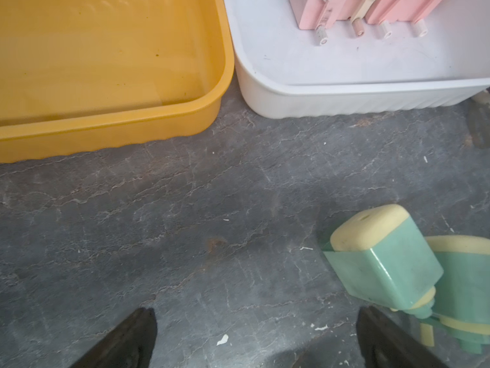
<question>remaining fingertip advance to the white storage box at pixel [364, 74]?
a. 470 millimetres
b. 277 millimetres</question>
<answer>b. 277 millimetres</answer>
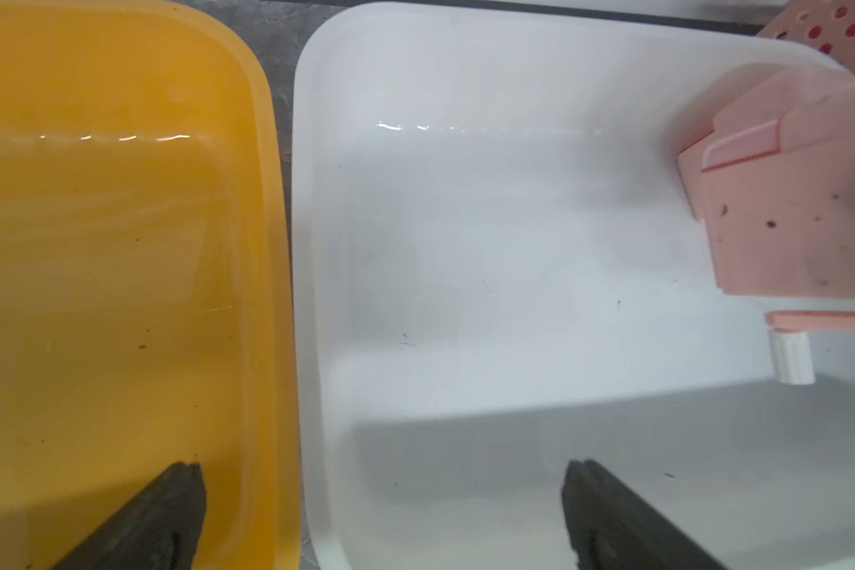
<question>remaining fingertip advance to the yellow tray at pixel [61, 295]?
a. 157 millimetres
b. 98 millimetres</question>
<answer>b. 98 millimetres</answer>
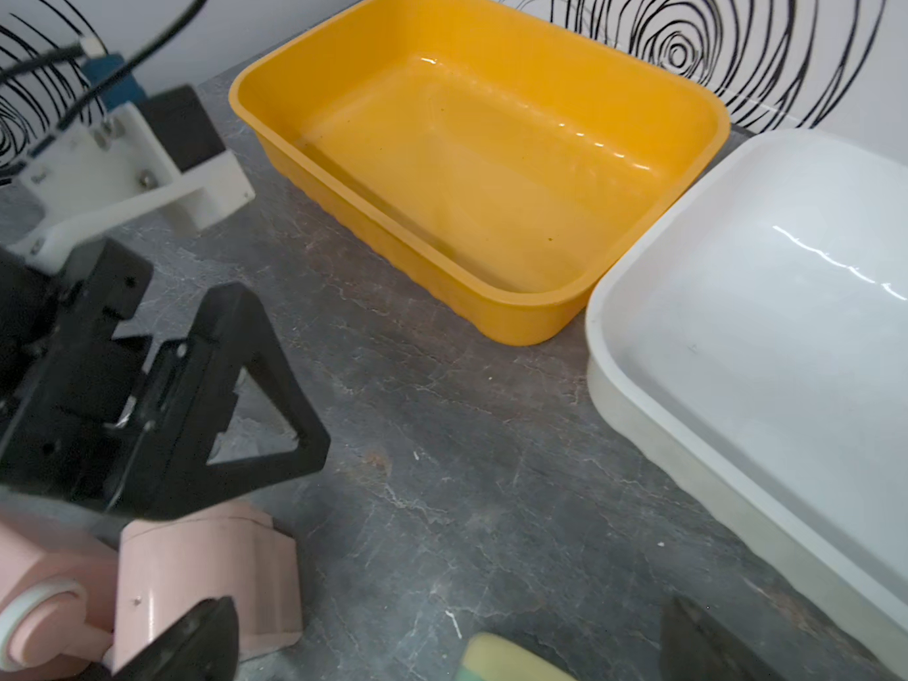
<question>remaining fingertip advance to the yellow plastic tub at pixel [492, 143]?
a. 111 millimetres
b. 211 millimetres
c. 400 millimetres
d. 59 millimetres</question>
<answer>c. 400 millimetres</answer>
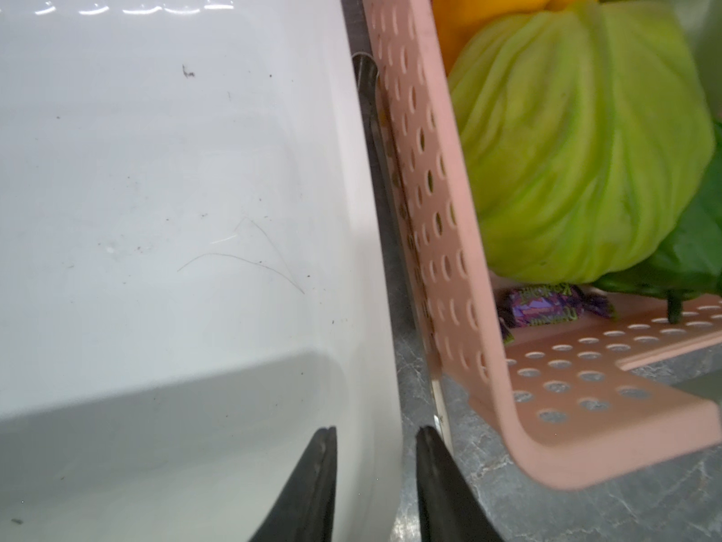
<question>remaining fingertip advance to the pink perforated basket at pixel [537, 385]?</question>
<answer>21 millimetres</answer>
